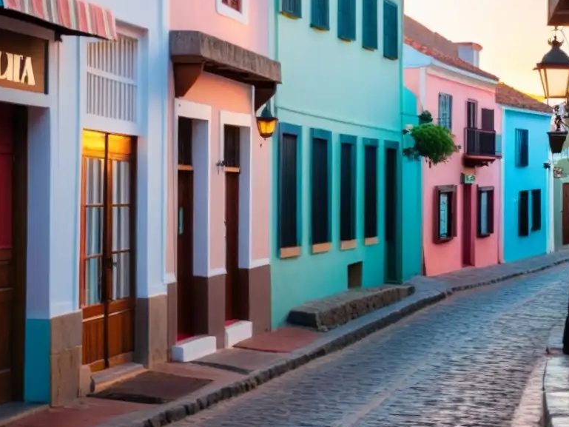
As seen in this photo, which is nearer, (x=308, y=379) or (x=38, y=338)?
(x=38, y=338)

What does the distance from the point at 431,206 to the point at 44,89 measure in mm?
22273

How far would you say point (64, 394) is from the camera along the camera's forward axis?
11.5m

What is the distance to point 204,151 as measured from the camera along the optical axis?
16.0 m

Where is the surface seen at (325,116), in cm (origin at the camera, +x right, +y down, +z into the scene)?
(71, -170, 2213)

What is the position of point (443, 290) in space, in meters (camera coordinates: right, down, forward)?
(3.46, 1.67, 27.48)

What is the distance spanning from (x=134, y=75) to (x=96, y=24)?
119 inches

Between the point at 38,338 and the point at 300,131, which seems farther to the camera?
the point at 300,131

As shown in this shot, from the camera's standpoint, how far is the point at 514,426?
38.4 ft

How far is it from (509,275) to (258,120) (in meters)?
18.5

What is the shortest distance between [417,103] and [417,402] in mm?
18805

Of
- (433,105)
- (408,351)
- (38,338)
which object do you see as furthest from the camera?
(433,105)

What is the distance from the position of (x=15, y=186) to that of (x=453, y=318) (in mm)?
12676

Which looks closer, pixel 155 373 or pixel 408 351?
pixel 155 373

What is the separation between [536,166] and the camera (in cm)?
4754

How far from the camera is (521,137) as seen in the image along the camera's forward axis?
45162 millimetres

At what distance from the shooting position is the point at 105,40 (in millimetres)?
12472

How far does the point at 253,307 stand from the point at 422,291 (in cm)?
955

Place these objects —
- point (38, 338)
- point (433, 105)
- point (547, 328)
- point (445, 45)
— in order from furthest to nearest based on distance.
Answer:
point (445, 45), point (433, 105), point (547, 328), point (38, 338)

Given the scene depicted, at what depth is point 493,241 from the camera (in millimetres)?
40620

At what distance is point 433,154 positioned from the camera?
28.8m

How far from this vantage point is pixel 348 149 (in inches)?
938

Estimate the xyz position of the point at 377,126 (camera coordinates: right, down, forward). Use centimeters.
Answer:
(193, -179, 2612)
